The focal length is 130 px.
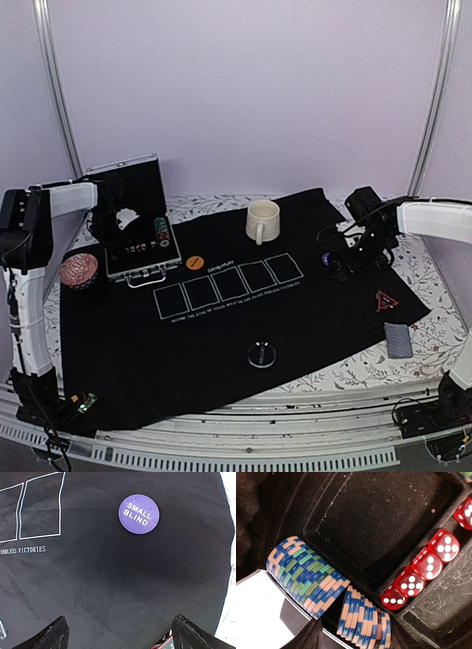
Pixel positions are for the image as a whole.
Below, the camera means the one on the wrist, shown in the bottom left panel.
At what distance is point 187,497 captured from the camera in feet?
0.45

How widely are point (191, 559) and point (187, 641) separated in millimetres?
105

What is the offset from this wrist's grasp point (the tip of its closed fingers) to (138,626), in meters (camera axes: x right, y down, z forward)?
(0.025, 0.037, 0.058)

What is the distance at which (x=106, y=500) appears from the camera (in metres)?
0.14

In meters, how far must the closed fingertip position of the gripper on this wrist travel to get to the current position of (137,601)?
0.06

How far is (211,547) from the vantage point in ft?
0.47

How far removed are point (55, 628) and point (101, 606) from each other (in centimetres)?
7.8

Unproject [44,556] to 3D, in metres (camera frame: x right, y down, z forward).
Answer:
(-0.095, -0.005, 0.143)

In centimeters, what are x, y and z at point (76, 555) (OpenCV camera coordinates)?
(-5.0, -0.6, 14.3)

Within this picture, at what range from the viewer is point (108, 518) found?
13.9cm

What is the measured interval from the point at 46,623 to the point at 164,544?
0.20 metres

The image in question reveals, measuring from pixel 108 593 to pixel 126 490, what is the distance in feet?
0.41

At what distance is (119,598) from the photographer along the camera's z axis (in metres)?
0.15

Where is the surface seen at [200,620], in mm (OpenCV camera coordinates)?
(129, 95, 153)

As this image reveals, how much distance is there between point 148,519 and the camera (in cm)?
13.6

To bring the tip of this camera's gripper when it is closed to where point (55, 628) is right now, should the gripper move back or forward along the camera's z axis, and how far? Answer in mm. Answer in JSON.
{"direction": "back", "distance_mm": 19}

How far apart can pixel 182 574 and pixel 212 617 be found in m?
0.11

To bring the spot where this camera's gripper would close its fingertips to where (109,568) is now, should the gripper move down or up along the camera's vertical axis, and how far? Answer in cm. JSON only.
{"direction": "up", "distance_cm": 4.2}

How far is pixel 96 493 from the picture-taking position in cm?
13.6

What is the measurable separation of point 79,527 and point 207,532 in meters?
0.17

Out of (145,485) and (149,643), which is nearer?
(145,485)

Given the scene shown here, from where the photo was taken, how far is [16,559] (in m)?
0.14

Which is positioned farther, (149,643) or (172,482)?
(149,643)

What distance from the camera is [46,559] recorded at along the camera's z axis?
0.471ft
